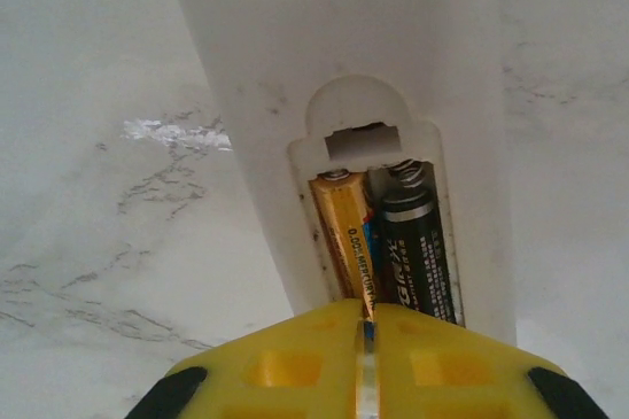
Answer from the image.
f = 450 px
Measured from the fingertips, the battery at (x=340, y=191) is 31 millimetres away.
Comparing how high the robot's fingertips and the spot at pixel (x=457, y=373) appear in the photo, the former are higher.
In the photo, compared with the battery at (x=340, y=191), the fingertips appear lower.
